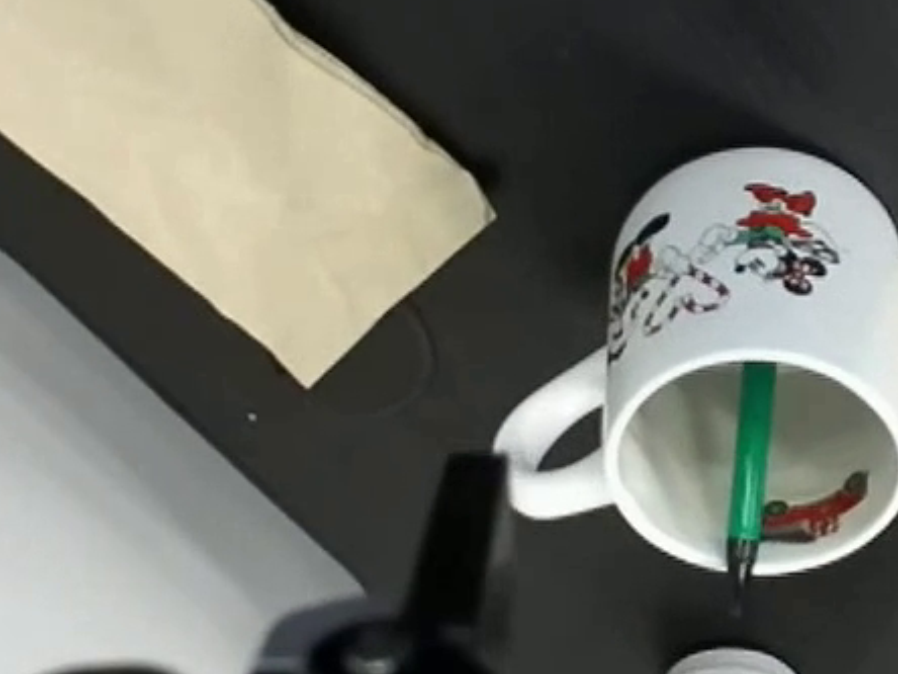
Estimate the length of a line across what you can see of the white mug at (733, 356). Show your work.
True size ≈ 13.5 cm
Edge pixels: (676, 555), (793, 152)
Apparent size = sqrt((793 - 676)^2 + (555 - 152)^2) = 420 px
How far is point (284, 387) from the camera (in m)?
0.56
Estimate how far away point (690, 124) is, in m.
0.49
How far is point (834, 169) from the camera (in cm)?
48.7
